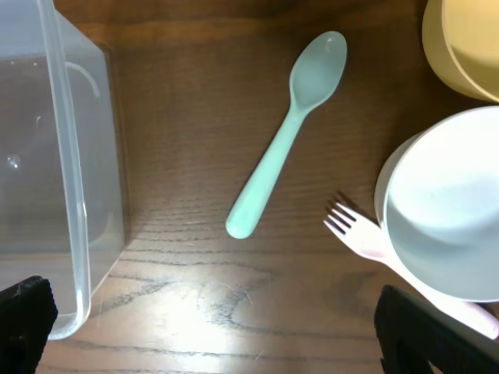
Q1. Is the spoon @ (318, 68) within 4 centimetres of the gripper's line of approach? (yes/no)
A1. no

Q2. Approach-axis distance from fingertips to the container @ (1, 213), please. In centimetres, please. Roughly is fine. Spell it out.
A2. seventeen centimetres

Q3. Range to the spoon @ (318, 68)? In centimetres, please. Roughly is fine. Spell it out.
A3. twenty-three centimetres

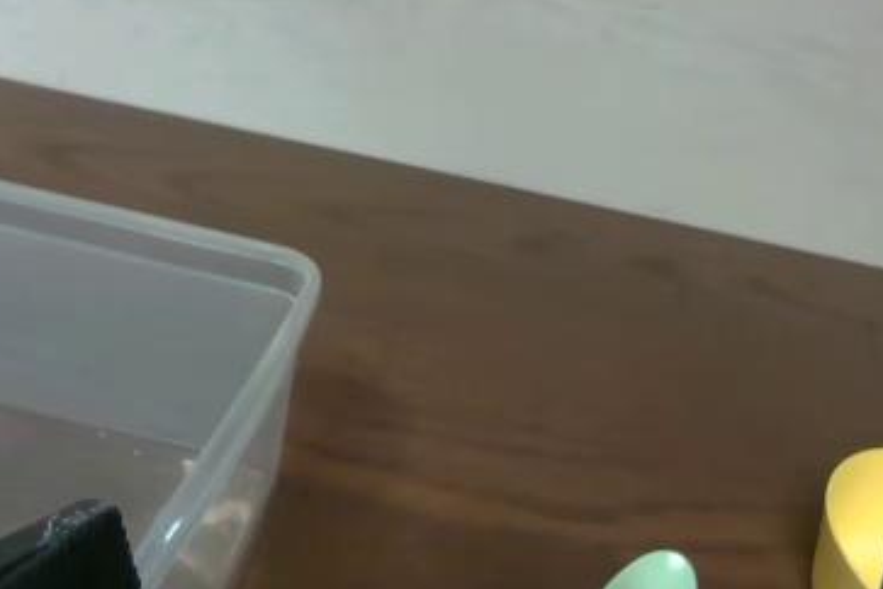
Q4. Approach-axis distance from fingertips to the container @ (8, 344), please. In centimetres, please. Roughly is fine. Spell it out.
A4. twenty-one centimetres

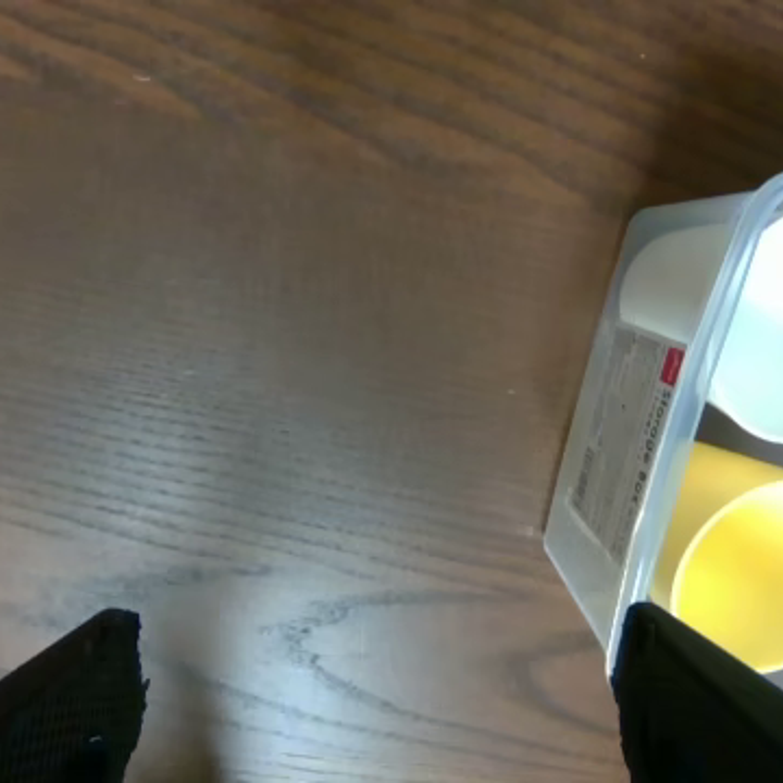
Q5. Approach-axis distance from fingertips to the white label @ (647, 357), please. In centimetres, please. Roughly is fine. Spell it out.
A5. sixteen centimetres

